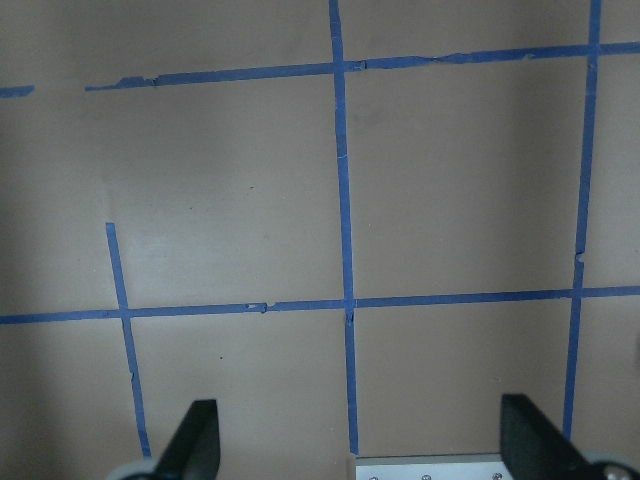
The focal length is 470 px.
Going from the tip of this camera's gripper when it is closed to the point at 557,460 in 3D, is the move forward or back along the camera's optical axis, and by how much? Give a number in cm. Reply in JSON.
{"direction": "back", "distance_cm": 5.0}

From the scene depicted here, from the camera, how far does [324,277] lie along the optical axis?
492 millimetres

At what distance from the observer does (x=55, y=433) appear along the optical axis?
0.552 m

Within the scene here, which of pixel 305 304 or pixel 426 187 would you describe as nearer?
pixel 426 187

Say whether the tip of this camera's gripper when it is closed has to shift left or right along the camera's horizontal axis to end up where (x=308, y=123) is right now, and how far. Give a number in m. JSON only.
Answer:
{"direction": "left", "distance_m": 0.025}

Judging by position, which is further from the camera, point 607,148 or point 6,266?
point 6,266

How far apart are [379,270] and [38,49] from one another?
0.402 metres

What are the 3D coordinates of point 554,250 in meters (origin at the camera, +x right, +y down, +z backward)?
(0.238, 0.011, -0.476)

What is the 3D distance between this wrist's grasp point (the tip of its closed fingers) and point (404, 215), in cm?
33.2

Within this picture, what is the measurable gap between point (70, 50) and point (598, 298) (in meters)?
0.588

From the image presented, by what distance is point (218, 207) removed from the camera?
0.479 metres

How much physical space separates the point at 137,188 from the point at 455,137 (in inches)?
12.75

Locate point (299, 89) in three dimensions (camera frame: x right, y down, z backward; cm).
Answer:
(-2.2, -14.5, -44.9)

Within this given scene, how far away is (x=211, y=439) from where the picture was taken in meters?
0.137

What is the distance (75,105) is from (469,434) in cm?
55.0

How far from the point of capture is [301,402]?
1.735ft

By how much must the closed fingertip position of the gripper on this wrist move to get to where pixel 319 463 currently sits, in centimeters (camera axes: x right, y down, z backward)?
(-1.5, 20.5, -38.7)

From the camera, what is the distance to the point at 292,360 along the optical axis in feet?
1.696

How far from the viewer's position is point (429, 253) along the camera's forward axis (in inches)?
18.98

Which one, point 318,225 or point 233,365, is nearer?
point 318,225

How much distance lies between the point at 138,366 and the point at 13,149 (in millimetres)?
265

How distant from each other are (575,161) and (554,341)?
0.192 meters

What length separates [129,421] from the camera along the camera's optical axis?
0.544 metres

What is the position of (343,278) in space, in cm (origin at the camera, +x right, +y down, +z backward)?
(2.3, 4.1, -49.2)

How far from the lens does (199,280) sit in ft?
1.637
